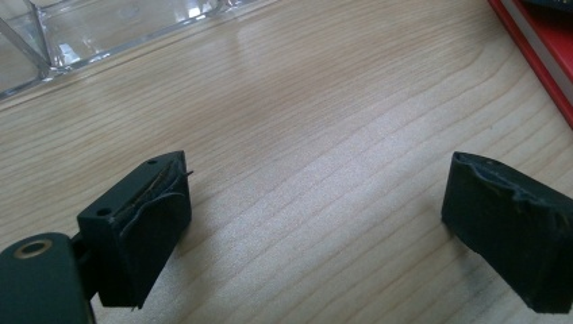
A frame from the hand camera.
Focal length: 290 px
Query: Range to pixel [456, 246] in centimeters?
Result: about 9.3 cm
Query: Need depth of pixel [456, 307] from the camera. Give it in centimeters.
Result: about 8.5 cm
Query: Pixel [281, 195] — depth in centimeters?
Result: about 10.1 cm
Query: From this vantage point, how far off is pixel [116, 195] in centimeters?
Result: about 6.5 cm
